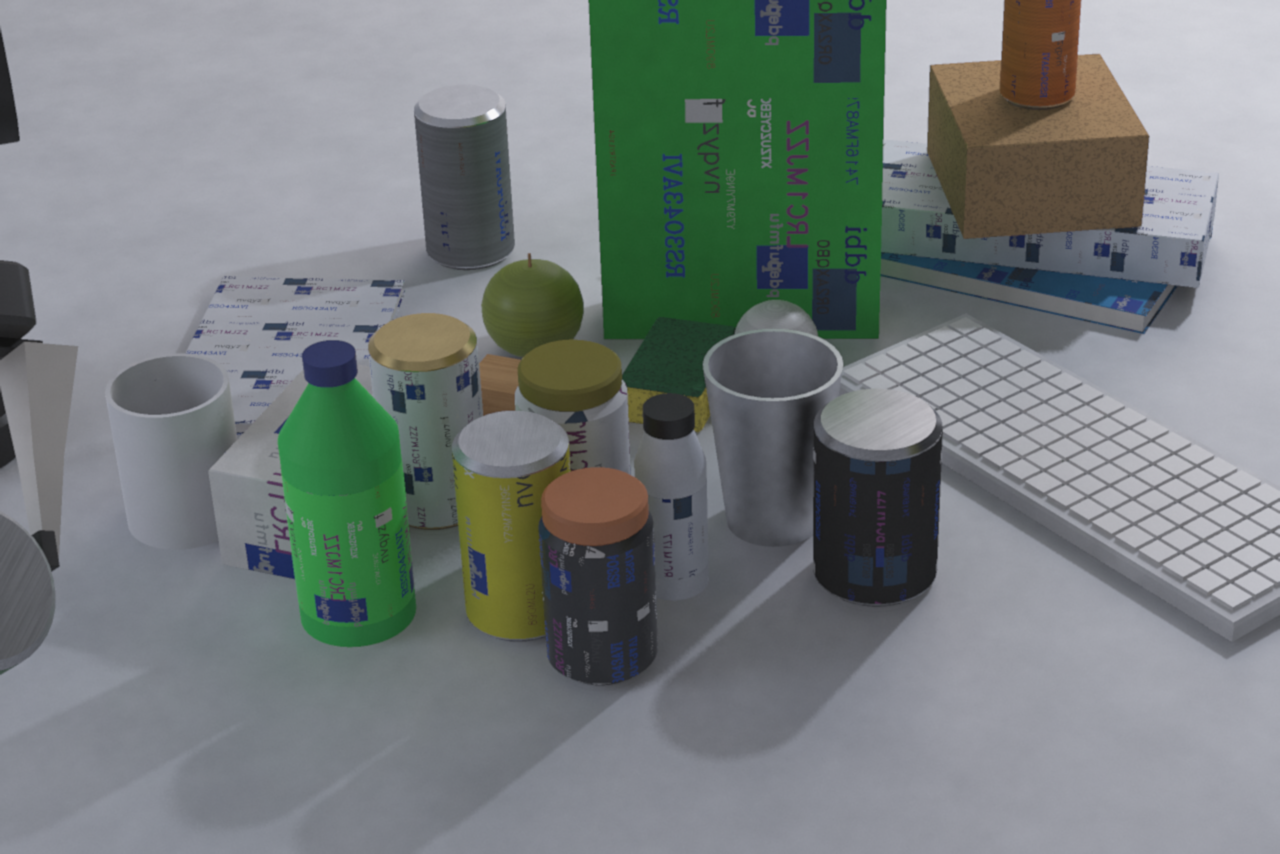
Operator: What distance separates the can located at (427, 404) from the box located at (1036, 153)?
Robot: 0.48 m.
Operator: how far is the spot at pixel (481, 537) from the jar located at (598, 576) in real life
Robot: 0.08 m.
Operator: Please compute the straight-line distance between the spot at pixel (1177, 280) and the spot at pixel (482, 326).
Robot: 0.49 m.
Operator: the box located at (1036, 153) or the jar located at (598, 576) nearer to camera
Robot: The jar.
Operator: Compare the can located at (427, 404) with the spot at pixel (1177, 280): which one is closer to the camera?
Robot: The can located at (427, 404).
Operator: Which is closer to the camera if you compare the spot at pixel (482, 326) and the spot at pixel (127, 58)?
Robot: The spot at pixel (482, 326).
